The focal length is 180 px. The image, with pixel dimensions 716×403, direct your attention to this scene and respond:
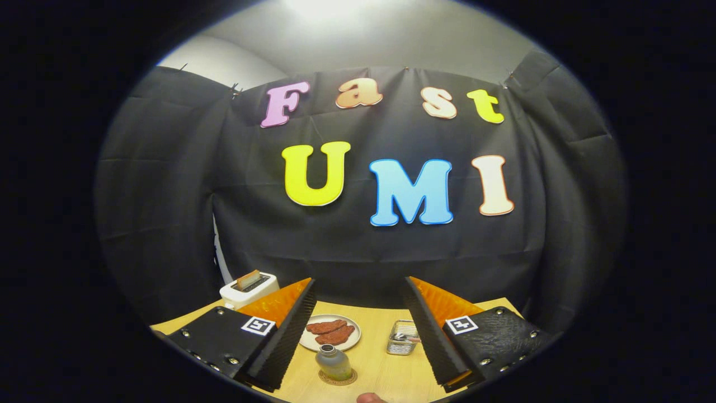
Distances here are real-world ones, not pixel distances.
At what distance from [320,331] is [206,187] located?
1041mm

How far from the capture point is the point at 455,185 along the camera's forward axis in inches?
25.43

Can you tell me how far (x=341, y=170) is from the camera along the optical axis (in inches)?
27.87

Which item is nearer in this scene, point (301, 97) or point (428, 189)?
point (428, 189)

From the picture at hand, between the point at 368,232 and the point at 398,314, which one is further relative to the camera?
the point at 368,232

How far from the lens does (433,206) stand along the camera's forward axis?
65.5cm

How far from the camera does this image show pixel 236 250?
80.2 centimetres

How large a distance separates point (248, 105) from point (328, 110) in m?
0.592

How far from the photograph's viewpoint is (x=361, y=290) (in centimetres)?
69.2

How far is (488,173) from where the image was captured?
0.612m

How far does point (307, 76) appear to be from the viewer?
74.7 cm

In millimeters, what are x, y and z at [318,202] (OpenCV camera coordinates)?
(-180, -30, 723)

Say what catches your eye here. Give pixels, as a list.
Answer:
- coaster (338, 378)

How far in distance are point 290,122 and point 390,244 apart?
0.794m

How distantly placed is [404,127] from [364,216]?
1.484 ft

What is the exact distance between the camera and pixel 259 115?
0.781 m

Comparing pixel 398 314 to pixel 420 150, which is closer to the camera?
pixel 398 314

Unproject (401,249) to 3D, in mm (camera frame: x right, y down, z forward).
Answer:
(149, 179, 671)
